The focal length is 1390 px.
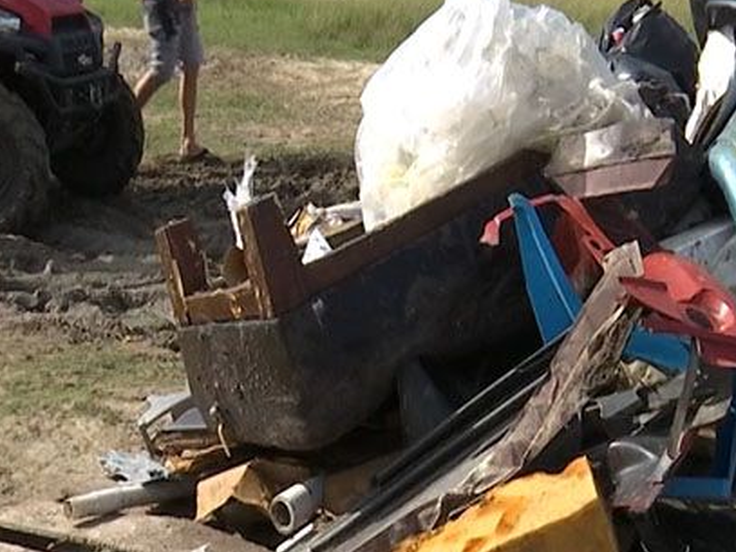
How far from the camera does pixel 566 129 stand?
3.86 metres

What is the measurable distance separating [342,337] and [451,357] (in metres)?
0.38

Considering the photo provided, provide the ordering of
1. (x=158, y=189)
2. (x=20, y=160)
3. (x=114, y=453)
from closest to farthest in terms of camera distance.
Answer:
1. (x=114, y=453)
2. (x=20, y=160)
3. (x=158, y=189)

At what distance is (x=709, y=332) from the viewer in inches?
107

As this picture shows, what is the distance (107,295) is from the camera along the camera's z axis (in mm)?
6561

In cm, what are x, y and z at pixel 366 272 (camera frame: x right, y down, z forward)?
(0, -1, 358)

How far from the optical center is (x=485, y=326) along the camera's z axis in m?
3.78

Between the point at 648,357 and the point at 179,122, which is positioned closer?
the point at 648,357

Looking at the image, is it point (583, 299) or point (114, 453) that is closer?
point (583, 299)

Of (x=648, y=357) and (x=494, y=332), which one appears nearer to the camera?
(x=648, y=357)

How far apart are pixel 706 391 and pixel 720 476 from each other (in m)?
0.19

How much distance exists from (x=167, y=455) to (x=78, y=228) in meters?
3.85

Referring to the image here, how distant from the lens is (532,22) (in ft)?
13.0

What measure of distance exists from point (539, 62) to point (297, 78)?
940 cm

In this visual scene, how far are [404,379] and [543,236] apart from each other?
0.56 meters

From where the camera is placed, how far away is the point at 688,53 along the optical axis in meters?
4.77

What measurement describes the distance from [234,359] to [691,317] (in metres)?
1.33

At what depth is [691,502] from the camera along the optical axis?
300 cm

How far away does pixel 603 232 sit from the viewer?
3553mm

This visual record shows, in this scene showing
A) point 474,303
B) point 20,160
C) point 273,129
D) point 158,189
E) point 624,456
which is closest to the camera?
point 624,456

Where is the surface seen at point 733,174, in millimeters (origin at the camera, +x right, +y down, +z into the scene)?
(973, -270, 3673)

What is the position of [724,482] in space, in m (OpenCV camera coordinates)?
(0.77, 0.44, 2.93)

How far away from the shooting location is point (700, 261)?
12.0 ft
